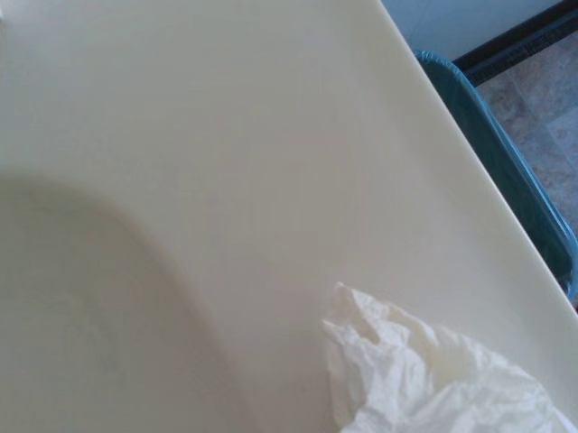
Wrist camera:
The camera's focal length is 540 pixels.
Question: Of the two, the spot at <552, 204> and the spot at <501, 25>, which is closest to the camera?
Answer: spot at <552, 204>

Question: Find the depth of the spot at <543, 59>. In m, please.
Answer: 1.106

Question: For my depth test, please say which of the spot at <427, 71> and the spot at <554, 90> is the farther object.
Answer: spot at <554, 90>

Question: I'd like the distance from the camera to the spot at <512, 41>. In m, please.
Answer: 1.065

Question: Looking at this photo, what's the depth of the spot at <457, 98>? In m, please.
Answer: 0.688

